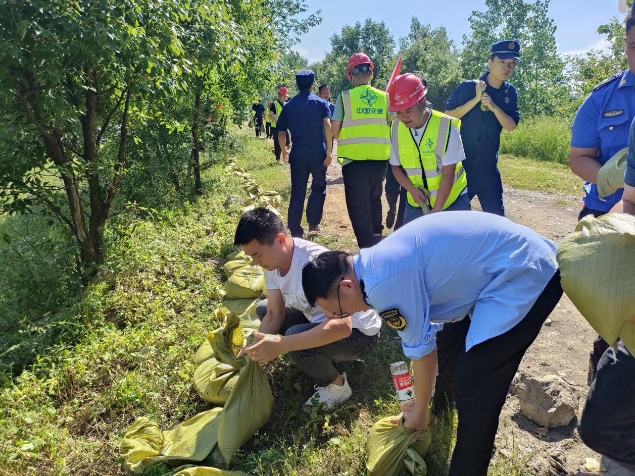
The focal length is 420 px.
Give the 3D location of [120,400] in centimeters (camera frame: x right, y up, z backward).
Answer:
(-113, -93, -240)

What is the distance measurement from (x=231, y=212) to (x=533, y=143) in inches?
305

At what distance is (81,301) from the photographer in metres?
3.25

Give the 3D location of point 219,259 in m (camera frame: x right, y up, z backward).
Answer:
(-0.99, -0.22, -4.23)

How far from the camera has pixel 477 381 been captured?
146 centimetres

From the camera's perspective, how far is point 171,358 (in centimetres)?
272

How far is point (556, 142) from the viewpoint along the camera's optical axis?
9.23 metres

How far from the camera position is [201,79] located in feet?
19.7

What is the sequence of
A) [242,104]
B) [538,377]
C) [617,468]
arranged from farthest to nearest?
1. [242,104]
2. [538,377]
3. [617,468]

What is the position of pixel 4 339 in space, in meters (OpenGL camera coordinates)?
(-2.30, -0.75, -3.07)

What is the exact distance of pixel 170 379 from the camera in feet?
8.41

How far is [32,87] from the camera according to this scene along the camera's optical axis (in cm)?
287

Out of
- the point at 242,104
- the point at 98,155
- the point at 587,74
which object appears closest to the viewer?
the point at 98,155

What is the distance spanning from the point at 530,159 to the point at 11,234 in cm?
1002

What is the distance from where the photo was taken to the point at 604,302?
113 cm

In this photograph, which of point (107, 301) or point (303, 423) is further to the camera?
point (107, 301)

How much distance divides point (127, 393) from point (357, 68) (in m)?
3.20

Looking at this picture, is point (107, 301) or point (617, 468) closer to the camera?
point (617, 468)

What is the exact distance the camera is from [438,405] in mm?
2123

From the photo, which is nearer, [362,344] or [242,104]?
[362,344]

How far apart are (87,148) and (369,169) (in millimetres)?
2466

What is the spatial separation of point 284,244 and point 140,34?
1935 mm

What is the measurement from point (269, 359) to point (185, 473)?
572mm
